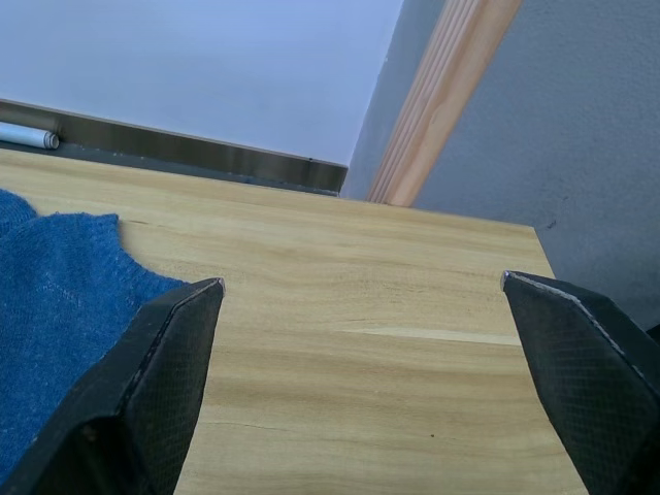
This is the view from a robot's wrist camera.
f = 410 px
If I'm looking through this camera, how far away is the point at 559,213?
Answer: Along the camera's viewing axis, the point at 559,213 is 64.2 centimetres out.
The point at 137,242 is how far from the camera?
Answer: Looking through the camera, the point at 137,242 is about 20.5 centimetres away.
Estimate the distance from the camera to the point at 166,303.
Answer: Looking through the camera, the point at 166,303 is about 7.7 centimetres away.
Tell me how far into the scene the point at 376,455 sits, measured from the camera.
Answer: The point at 376,455 lies at roughly 16.6 centimetres from the camera.
What's the distance between the point at 166,303 and the point at 376,455?
Answer: Straight-line distance, the point at 166,303 to the point at 376,455: 12.8 centimetres.
How far into the scene is the point at 241,310, counting from the camera?
Answer: The distance from the camera to the point at 241,310 comes out to 19.4 centimetres.
In this photo, does the point at 38,359 lie less than 30 centimetres from the point the shot was taken from?
Answer: Yes
